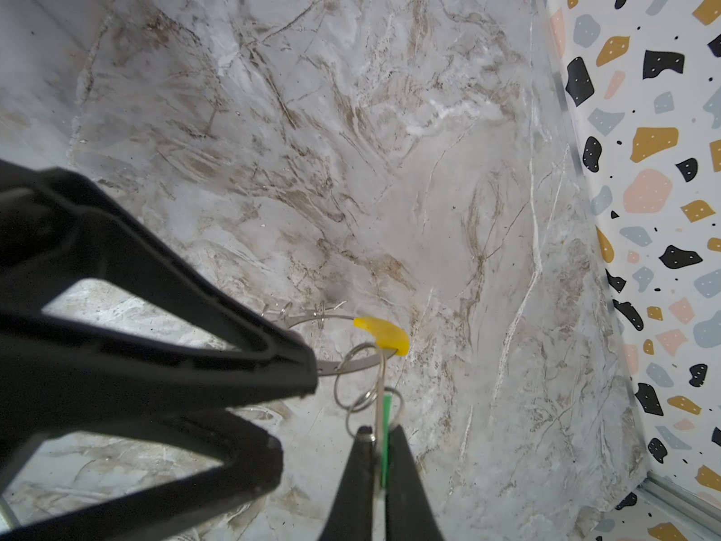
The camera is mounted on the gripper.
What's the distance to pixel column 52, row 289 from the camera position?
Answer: around 72 mm
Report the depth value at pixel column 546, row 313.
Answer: around 423 mm
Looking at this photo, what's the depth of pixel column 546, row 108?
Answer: around 410 mm
